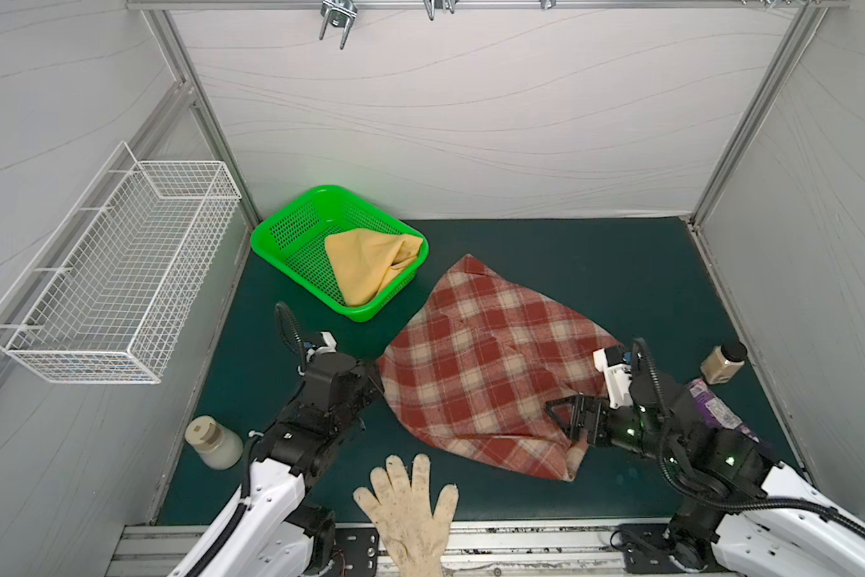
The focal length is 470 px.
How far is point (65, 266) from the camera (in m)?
0.62
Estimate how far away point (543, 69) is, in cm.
96.1
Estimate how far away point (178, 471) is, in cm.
83.6
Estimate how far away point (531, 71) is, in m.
0.95
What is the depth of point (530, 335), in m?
1.00
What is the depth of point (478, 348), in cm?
97.9
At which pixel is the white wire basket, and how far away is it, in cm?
(107, 294), 69.6 cm
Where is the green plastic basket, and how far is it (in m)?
(294, 239), 1.176 m
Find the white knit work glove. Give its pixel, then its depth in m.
(414, 529), 0.768 m
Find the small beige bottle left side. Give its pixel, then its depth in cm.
(207, 437), 76.4 cm
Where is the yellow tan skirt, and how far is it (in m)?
(367, 257), 1.075 m
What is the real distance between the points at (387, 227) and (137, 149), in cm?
51.3
